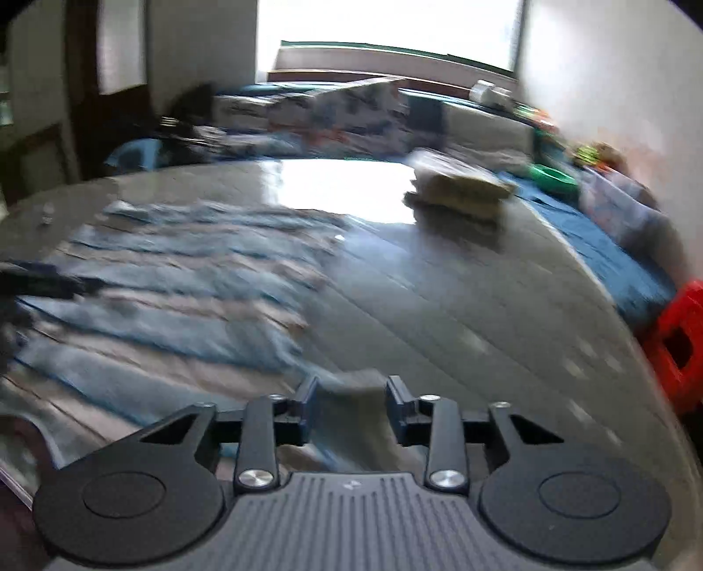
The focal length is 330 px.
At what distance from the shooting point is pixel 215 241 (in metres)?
0.361

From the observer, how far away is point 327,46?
208.6 cm

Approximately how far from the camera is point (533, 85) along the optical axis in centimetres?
199.4

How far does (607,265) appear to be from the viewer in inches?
40.25

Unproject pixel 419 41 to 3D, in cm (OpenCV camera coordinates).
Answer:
(59.3, -227.6, 211.9)

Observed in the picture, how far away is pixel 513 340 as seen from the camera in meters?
0.276

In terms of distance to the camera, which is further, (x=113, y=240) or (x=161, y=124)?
(x=161, y=124)

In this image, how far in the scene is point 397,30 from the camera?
2059mm

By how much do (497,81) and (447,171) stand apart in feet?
9.043

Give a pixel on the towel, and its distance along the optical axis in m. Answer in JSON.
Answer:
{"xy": [176, 281], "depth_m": 0.304}

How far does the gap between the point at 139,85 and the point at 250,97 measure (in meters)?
1.115

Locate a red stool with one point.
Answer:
(679, 347)

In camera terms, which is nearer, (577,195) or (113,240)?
(113,240)

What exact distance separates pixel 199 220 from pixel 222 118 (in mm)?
1745

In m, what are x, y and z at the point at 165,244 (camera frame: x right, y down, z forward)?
(-0.231, -0.074, 0.357)

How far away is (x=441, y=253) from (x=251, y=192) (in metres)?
0.301

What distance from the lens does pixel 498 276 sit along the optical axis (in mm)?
349

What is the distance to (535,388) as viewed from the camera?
0.236m

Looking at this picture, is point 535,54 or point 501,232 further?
point 535,54
